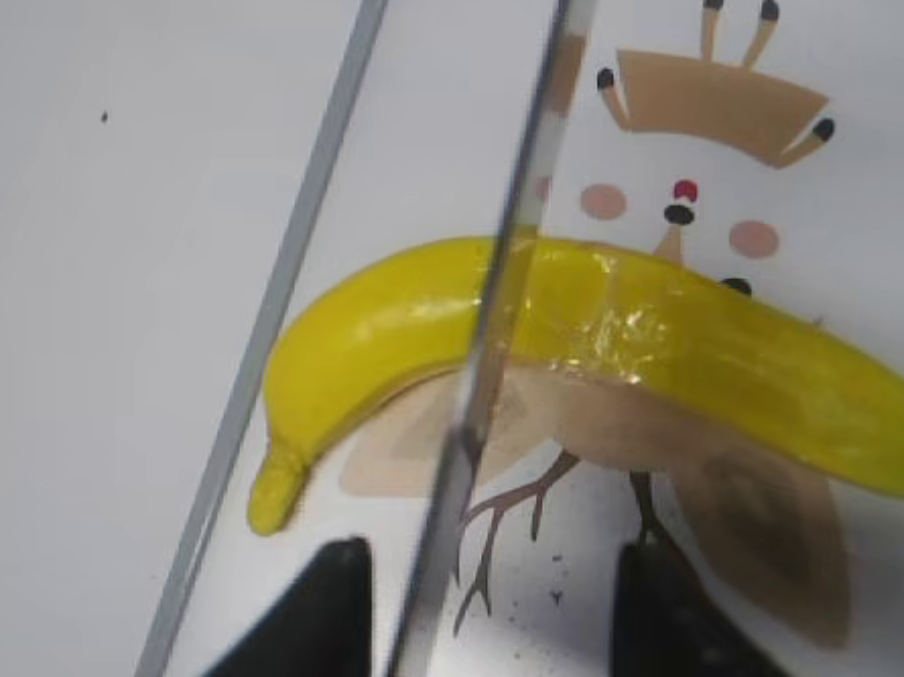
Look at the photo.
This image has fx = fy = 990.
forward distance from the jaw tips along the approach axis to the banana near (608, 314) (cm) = 13.2
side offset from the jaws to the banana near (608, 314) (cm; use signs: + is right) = +2.9
